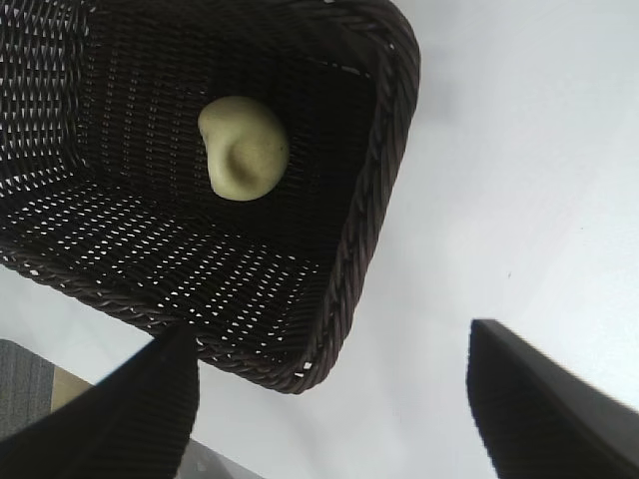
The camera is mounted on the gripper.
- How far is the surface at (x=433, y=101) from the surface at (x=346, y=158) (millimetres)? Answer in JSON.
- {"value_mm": 61}
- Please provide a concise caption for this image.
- Yellowish object in a dark woven basket
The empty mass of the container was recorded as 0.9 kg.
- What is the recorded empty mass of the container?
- 0.9 kg
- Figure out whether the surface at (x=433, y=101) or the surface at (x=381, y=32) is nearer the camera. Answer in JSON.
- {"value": "surface at (x=381, y=32)"}
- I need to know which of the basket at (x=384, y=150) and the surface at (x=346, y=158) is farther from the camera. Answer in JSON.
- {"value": "surface at (x=346, y=158)"}
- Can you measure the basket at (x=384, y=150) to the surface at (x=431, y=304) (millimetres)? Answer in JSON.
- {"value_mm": 148}
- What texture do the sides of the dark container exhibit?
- A woven, wicker-like texture
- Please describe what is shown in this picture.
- A dark woven basket holding a single rounded, yellowish-green object rests on a white surface, with the dark tips of a gripper visible at the lower edge.
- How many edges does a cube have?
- A cube has twelve edges.
